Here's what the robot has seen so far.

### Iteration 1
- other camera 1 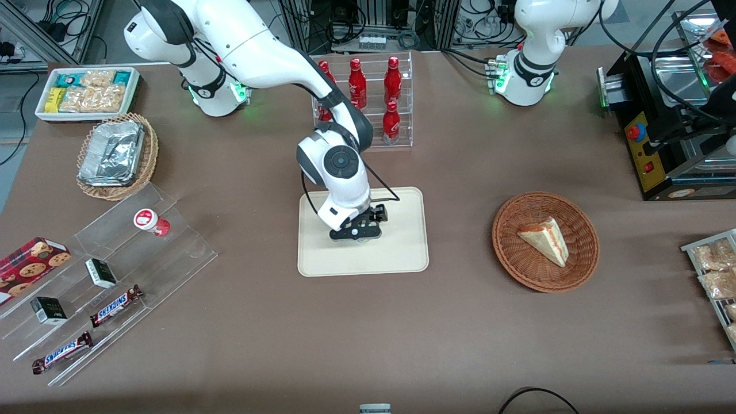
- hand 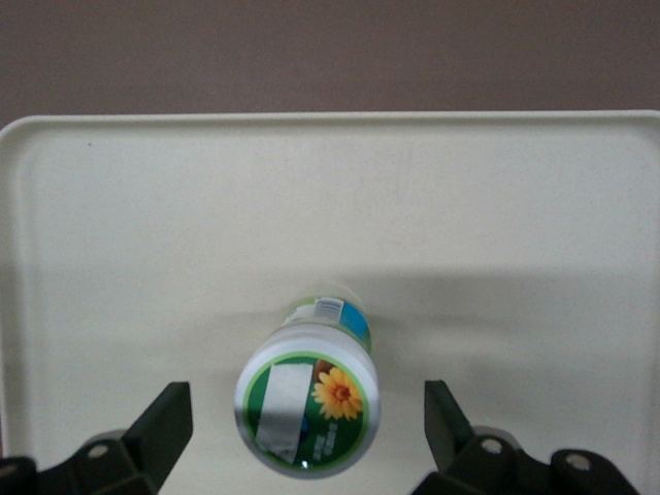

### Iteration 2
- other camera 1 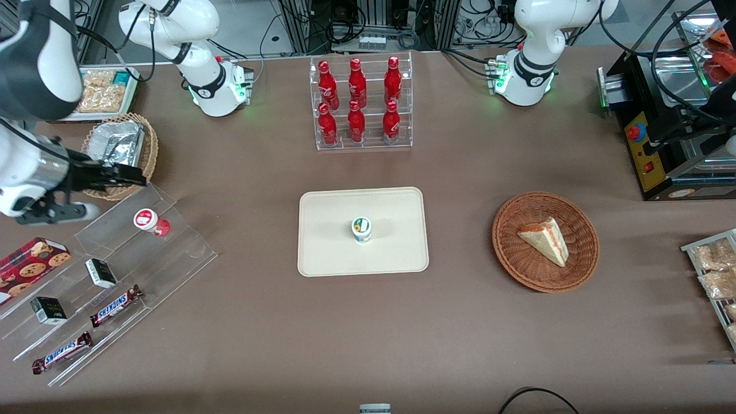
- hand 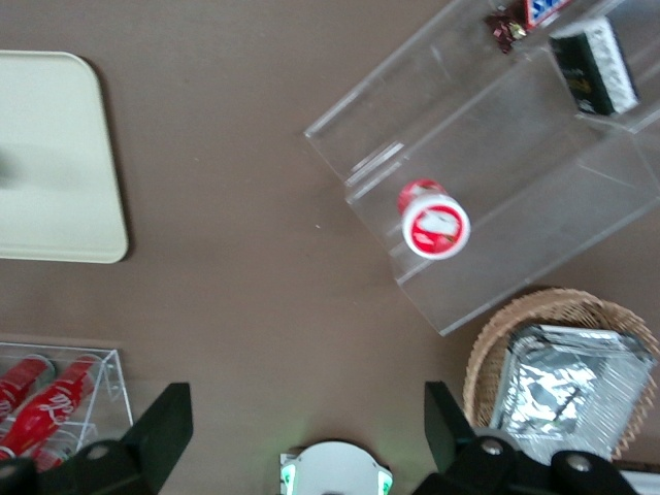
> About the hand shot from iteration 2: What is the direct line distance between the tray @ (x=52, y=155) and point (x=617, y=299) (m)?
roughly 0.773 meters
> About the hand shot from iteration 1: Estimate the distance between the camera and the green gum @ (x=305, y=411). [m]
roughly 0.145 meters
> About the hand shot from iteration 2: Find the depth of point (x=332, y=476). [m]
roughly 0.605 meters
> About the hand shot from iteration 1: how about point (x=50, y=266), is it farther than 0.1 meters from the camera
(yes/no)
yes
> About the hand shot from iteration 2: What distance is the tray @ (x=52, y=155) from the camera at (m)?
roughly 0.505 meters
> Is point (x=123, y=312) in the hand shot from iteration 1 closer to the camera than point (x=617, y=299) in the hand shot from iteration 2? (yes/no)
yes
